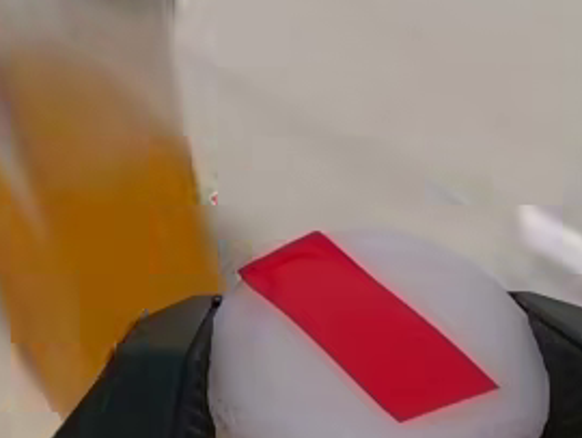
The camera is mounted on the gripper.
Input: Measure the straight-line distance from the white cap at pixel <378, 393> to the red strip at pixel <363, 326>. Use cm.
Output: 0.9 cm
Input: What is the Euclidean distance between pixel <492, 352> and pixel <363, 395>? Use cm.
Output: 1.4 cm
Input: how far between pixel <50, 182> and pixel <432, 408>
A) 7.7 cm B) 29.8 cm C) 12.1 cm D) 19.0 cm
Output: C) 12.1 cm
